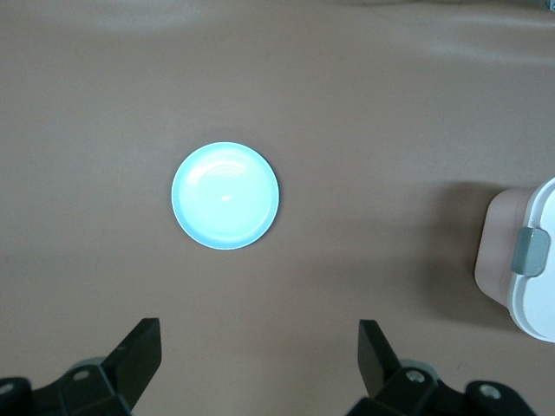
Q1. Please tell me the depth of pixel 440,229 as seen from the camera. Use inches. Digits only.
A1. 23.7

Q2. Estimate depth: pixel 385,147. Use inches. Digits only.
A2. 23.3

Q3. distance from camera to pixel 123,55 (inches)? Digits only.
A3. 22.9

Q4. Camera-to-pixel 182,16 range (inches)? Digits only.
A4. 22.7

